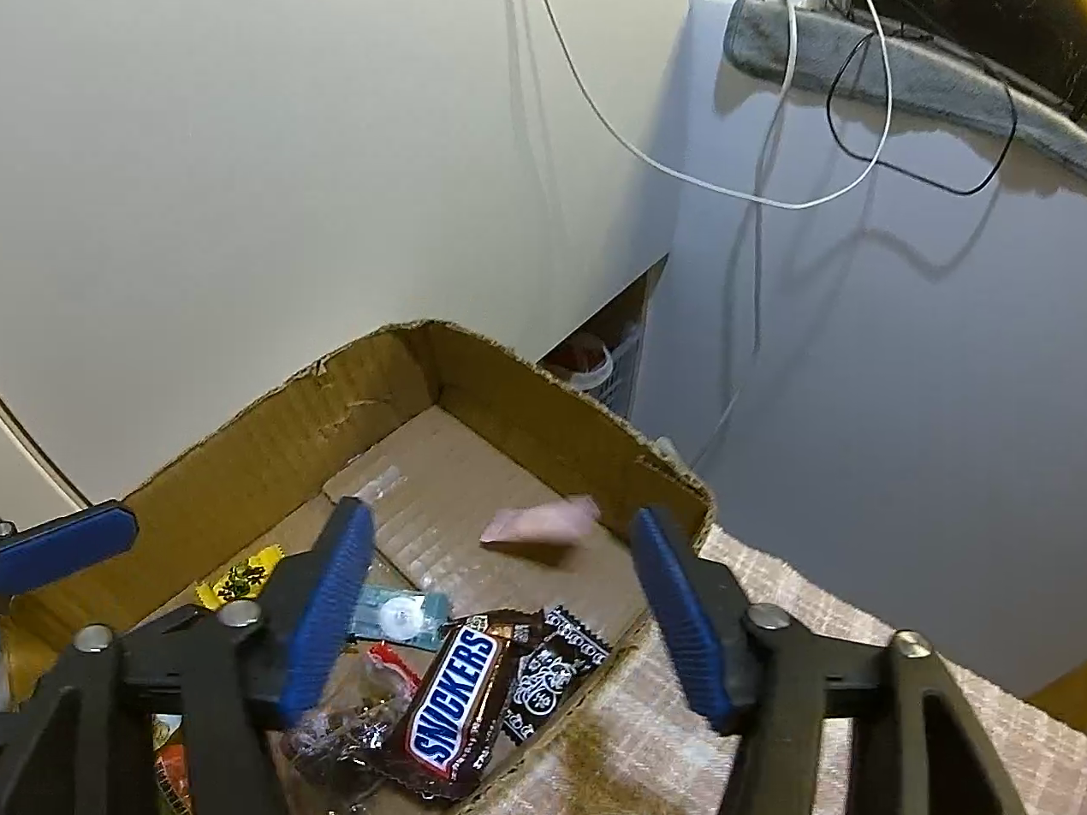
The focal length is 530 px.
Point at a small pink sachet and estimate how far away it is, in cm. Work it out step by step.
Location: (560, 521)
Opposite edges: (480, 537), (598, 516)
Apparent size = √((598 - 480)² + (537 - 516)²) = 120 px
Real size ≈ 5.2 cm
Distance from the camera = focal length × real size / apparent size = 530 × 5.2 / 120 = 23.0 cm
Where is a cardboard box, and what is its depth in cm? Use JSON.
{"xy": [426, 420], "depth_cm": 27.2}
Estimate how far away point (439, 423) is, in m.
0.271
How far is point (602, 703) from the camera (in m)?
0.171
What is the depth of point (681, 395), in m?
0.739
